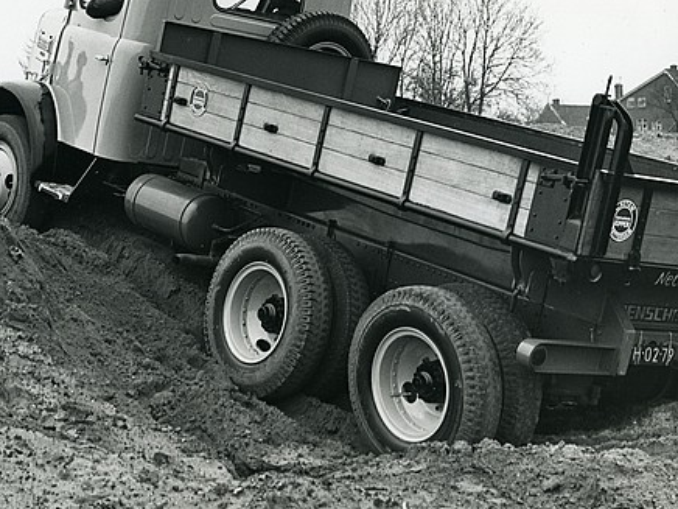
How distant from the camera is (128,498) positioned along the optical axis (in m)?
5.21

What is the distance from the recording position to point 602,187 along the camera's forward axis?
5693mm

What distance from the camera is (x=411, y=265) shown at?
692cm

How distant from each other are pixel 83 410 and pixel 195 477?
828 mm

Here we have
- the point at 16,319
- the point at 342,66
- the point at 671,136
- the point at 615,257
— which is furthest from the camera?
the point at 671,136

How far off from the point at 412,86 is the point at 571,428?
25.9m

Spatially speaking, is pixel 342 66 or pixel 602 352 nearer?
pixel 602 352

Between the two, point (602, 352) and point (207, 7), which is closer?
point (602, 352)

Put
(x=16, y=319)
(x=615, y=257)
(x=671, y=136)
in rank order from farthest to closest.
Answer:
1. (x=671, y=136)
2. (x=16, y=319)
3. (x=615, y=257)

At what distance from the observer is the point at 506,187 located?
598 centimetres

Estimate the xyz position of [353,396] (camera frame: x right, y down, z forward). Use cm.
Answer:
(8, 72, 664)

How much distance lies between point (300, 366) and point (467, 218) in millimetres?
1433

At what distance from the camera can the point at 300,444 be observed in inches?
267

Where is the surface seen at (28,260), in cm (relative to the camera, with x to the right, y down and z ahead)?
(-187, 4, 773)

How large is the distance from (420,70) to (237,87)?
1023 inches

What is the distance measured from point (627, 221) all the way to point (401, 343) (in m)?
1.34

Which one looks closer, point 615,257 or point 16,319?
point 615,257

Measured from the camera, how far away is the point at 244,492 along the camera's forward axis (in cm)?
543

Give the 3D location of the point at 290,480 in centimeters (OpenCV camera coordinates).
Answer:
(-21, 97, 560)

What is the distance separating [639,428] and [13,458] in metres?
3.07

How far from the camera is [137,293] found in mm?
8518

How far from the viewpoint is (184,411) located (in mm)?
6917

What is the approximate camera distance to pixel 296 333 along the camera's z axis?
704cm
